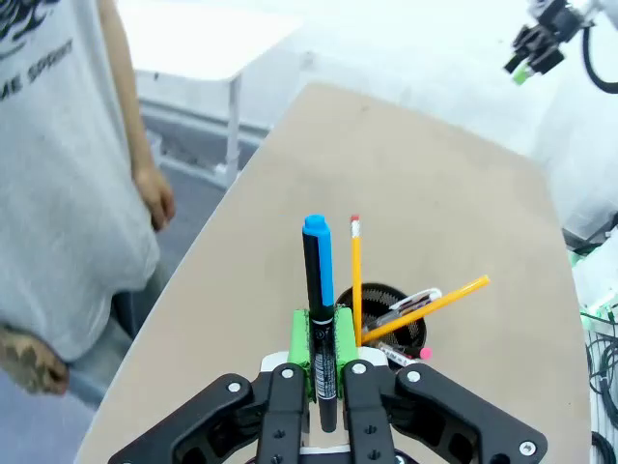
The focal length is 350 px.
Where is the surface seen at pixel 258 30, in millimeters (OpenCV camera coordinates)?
(-155, -639, 950)

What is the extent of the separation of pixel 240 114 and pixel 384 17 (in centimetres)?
101.0

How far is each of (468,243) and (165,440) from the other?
1.674ft

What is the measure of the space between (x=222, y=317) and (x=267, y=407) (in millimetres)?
288

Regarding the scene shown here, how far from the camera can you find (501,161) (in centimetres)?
67.6

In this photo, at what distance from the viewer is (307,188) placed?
51.0 centimetres

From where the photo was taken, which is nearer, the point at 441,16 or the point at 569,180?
the point at 441,16

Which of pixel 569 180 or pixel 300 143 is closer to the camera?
pixel 300 143

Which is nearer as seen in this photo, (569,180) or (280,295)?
(280,295)

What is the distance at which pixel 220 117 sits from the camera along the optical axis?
203.6 centimetres

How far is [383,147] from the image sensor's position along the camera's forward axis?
614 millimetres

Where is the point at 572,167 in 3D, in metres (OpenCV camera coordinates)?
(1.456, -0.381, 1.520)

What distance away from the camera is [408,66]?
1.505 m

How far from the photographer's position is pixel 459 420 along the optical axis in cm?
7.8

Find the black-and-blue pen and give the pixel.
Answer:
(319,308)

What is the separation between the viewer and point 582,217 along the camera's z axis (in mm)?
1700

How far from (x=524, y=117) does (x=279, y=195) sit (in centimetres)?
158.2

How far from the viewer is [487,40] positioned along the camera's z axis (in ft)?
4.190
